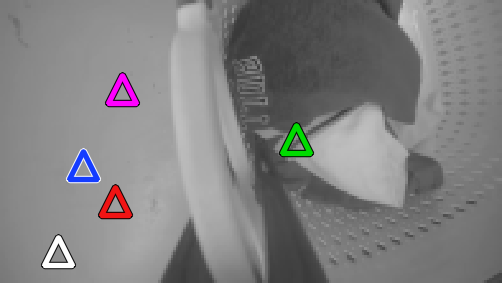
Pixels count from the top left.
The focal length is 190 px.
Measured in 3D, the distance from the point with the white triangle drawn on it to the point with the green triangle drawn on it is 361 mm.
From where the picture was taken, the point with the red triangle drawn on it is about 278 mm away.
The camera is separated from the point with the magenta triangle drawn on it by 259 mm.
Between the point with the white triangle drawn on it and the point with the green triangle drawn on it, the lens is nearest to the point with the green triangle drawn on it.
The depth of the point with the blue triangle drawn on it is 266 mm.
